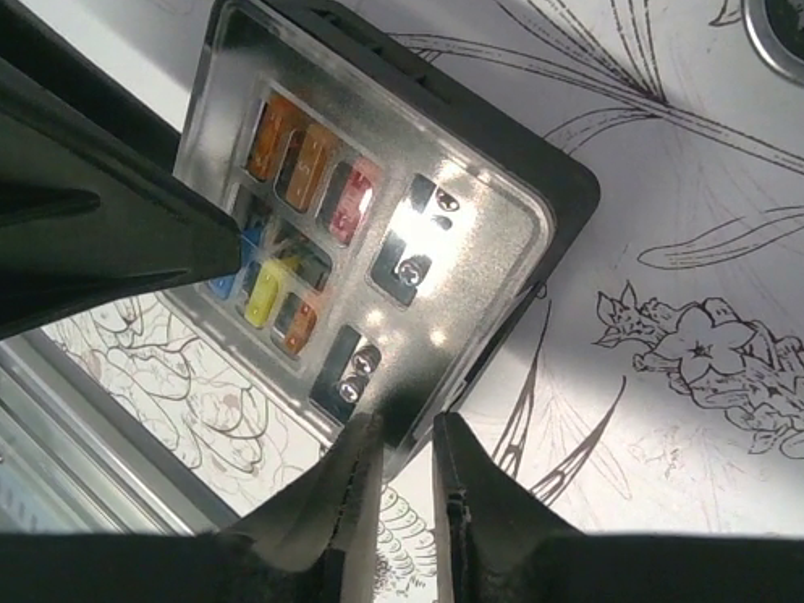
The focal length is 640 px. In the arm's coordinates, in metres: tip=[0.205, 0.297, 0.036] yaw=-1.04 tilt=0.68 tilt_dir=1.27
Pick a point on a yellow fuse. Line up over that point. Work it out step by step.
Yellow fuse: pixel (275, 270)
Where the gripper would land: (394, 422)
Gap right in the picture ≈ -0.032 m
Gap up in the picture ≈ 0.033 m
Picture right, in the arm's axes = (cos(yaw), sin(yaw)) = (cos(-1.04), sin(-1.04)) = (0.506, -0.862)
Picture up, in the arm's axes = (-sin(yaw), cos(yaw)) = (0.862, 0.506)
Move = gap right * picture right + gap up * picture up = -0.032 * (0.506, -0.862) + 0.033 * (0.862, 0.506) = (0.012, 0.044) m
Target = tip + move = (0.205, 0.297) + (0.012, 0.044) = (0.217, 0.341) m
Distance to move = sqrt(0.012^2 + 0.044^2) = 0.046 m
Lined up already (within 0.02 m)? 0.046 >= 0.02, so no
